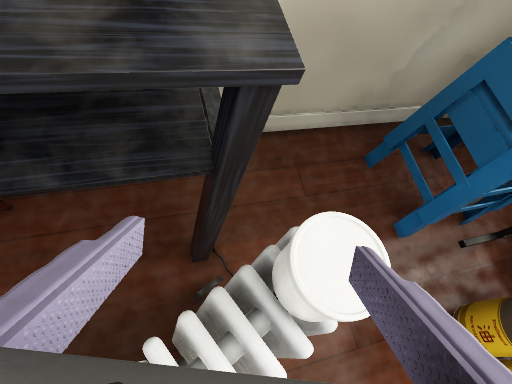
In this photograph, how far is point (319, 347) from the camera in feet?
3.08

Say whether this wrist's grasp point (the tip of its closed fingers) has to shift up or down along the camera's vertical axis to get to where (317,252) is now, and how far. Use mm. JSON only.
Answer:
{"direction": "down", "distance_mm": 24}

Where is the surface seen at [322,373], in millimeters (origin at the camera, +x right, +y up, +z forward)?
(182, -496, 911)

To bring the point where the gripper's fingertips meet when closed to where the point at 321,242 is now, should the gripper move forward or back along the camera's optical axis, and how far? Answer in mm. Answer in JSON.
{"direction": "forward", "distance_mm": 129}

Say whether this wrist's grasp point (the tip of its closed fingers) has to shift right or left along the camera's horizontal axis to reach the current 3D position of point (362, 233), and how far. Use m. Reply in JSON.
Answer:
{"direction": "right", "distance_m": 0.116}

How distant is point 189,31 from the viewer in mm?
303

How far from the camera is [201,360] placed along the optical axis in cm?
35.8

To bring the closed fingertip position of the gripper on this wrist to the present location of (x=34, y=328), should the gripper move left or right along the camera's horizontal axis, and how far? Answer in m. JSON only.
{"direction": "left", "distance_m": 0.060}

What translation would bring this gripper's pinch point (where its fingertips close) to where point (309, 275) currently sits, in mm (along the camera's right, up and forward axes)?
(55, -43, 111)

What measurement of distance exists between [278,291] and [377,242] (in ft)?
0.39

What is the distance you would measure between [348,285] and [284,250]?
0.260ft

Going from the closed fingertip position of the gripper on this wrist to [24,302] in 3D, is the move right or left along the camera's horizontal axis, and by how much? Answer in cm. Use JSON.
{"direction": "left", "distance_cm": 6.6}

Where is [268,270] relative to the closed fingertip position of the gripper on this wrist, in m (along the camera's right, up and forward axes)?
(0.020, -0.065, 0.223)

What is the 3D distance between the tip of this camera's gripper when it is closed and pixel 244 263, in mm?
808

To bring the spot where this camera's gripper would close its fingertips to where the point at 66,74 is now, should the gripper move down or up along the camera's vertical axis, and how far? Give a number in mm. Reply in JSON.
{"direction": "up", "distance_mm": 126}

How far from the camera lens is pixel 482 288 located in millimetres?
1151

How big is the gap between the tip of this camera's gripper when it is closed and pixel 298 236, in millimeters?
132

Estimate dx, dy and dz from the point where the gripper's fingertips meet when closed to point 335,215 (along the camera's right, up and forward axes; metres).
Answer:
(0.087, 0.011, 0.144)

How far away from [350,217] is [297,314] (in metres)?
0.12

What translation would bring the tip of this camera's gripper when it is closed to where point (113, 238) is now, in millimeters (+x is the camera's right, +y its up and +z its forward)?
(-65, 13, -44)
